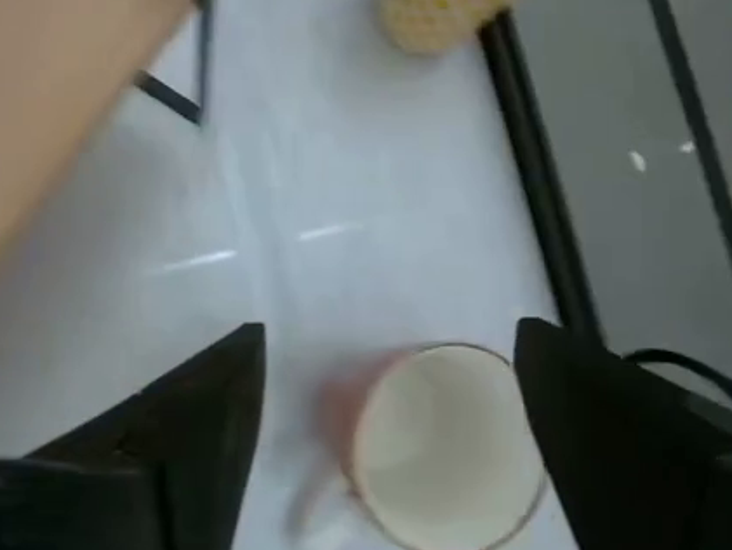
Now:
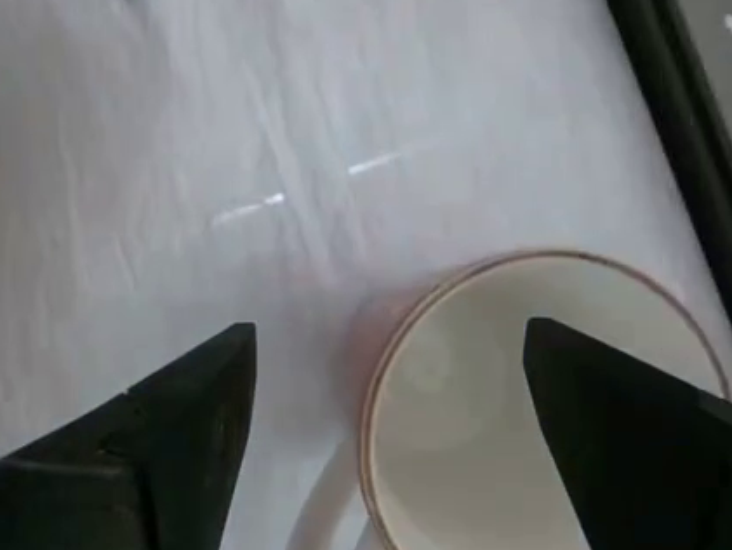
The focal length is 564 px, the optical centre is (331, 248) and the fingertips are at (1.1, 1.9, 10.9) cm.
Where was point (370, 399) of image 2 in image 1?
[353, 427]
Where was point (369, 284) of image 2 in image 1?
[337, 351]
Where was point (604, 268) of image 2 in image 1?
[503, 365]
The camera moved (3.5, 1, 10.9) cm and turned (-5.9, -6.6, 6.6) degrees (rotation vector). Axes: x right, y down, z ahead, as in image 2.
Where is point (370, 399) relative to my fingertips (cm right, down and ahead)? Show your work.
In image 1: (353, 427)
Lens distortion: small
Corrected for the turn = (353, 427) rotated by (5.9, 6.6, -6.6) degrees = (434, 359)
Disparity in x = 434 - 370 = 64 px
Pixels from centre = 434 - 331 = 103 px
Depth = (focal length · move right - pixels from centre · move ahead) / disparity = (564 · 3.5 - 103 · 10.9) / 64 = (1974 - 1122.7) / 64 = 851.3 / 64 = 13.3 cm
Right of the camera = (x - centre x) · depth / focal length = (370 - 331) · 13.3 / 564 = 0.9 cm
Down from the camera = (y - centre y) · depth / focal length = (399 - 248) · 13.3 / 564 = 3.6 cm
From the fingertips = (right, down, depth) - fingertips = (0.9, 3.6, 13.3) - (1.1, 1.9, 10.9) = (-0.2, 1.7, 2.4) cm
Would the fingertips close on that exact spot? no
